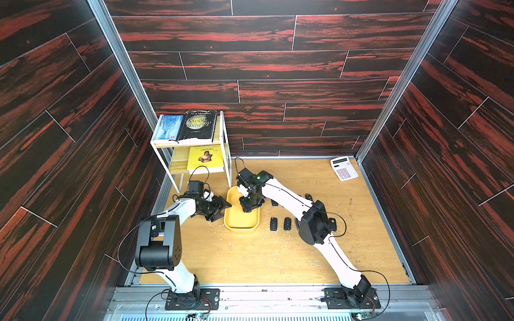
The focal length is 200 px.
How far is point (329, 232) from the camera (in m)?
0.651
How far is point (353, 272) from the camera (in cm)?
65.9
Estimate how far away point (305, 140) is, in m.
1.159
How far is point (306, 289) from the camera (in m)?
0.788
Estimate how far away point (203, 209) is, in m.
0.796
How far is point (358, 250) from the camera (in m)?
0.874
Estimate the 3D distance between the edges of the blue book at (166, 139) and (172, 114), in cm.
15.4
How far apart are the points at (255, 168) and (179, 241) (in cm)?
75.1
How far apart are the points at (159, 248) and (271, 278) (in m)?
0.505
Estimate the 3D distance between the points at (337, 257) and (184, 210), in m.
0.513
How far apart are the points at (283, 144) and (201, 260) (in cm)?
76.8
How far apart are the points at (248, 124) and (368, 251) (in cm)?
84.2
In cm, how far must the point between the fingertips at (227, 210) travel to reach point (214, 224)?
9.7
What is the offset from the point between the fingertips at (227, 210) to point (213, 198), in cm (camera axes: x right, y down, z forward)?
-5.0, -6.3, -7.0
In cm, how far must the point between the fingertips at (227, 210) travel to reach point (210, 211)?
12.2
